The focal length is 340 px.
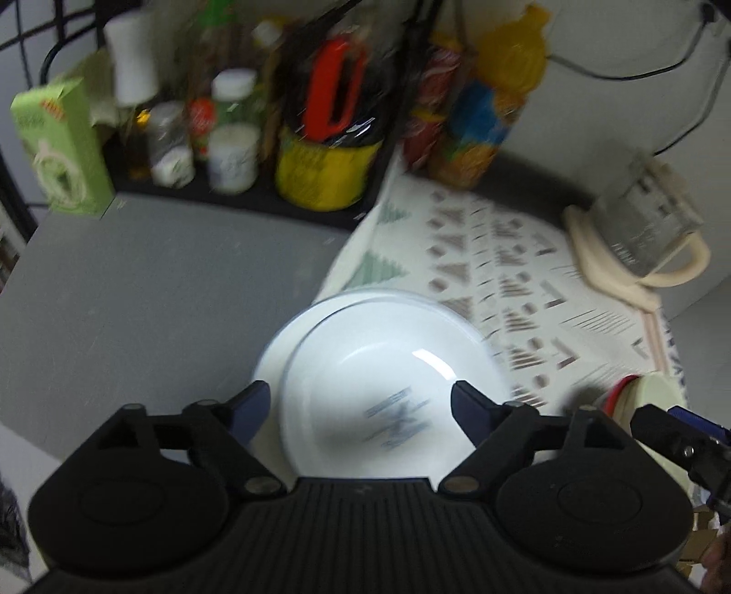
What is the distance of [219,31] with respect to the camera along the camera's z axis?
0.221m

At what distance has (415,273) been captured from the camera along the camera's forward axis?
0.347 m

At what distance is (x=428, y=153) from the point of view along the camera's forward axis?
0.421 m

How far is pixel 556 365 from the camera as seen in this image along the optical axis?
1.090 feet

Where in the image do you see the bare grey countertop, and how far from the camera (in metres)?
(160,283), 0.281 metres

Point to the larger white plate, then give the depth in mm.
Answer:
(270, 361), 235 mm

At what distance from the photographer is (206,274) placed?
297 millimetres

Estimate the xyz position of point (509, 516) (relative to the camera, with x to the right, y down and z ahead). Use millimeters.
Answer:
(27, 38, 49)

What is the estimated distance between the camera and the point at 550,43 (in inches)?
11.58

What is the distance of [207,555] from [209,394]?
0.757 ft

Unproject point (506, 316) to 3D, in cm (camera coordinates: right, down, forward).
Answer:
(15.9, 1.3, 34.9)

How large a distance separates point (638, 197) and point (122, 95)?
0.625 metres

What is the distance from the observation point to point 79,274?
0.853 feet

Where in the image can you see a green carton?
[60, 146]

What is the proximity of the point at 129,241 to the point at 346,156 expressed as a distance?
23.9 cm

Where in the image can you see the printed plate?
(389, 389)

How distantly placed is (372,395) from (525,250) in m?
0.299

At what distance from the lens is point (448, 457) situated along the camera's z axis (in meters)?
0.248

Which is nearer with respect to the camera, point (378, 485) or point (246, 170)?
point (378, 485)

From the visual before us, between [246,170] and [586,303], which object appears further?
[586,303]

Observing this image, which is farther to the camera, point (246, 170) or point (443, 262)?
point (443, 262)
